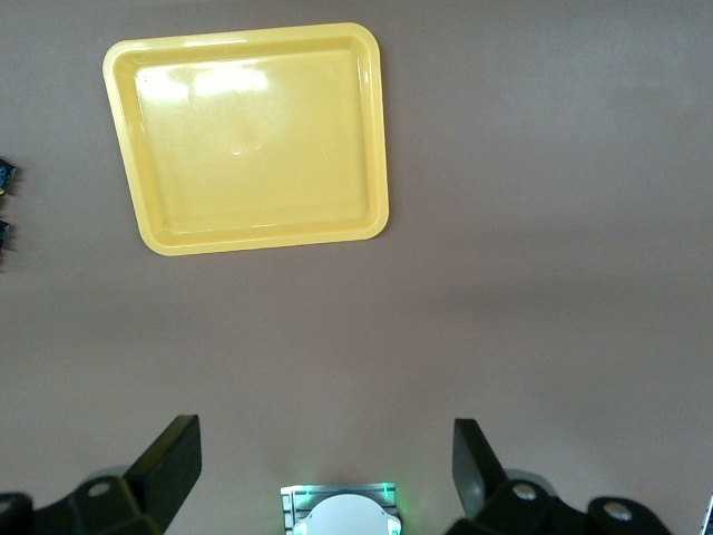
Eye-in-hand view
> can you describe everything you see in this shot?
an empty yellow tray with rounded corners sits on a plain grey surface, towards the upper left. two small dark objects are cut off at the left edge. along the bottom are two black gripper fingers, with a white rounded part with a greenish glow between them, and a bit of something dark and pale pokes in at the lower right edge.
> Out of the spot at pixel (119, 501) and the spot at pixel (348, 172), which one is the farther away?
The spot at pixel (348, 172)
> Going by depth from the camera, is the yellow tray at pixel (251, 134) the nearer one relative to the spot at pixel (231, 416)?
Yes
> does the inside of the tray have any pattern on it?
no, it's plain and glossy, with just some bright light reflections near the top left.
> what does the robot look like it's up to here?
it's hard to say for sure, but the open gripper is over the table with nothing held, so it may be about to pick something up or put something in the tray.
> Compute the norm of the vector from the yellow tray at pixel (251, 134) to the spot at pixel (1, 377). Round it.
54 cm
